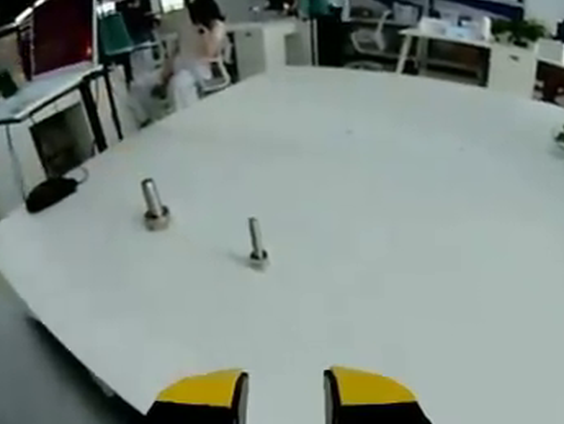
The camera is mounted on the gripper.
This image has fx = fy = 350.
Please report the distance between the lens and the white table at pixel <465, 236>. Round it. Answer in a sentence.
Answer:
In this image, the depth of the white table at pixel <465, 236> is roughly 38 centimeters.
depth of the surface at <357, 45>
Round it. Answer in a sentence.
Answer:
The camera sees the surface at <357, 45> at a depth of 419 centimeters.
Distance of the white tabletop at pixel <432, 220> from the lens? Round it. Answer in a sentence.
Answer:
The camera sees the white tabletop at pixel <432, 220> at a depth of 41 centimeters.
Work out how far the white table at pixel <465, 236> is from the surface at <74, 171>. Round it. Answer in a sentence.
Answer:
The surface at <74, 171> lies at a distance from the white table at pixel <465, 236> of about 73 centimeters.
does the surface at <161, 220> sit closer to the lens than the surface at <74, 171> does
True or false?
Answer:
True.
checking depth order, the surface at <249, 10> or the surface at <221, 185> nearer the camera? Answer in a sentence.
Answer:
Checking the surface at <249, 10> against the surface at <221, 185>, the one with less depth is the surface at <221, 185>.
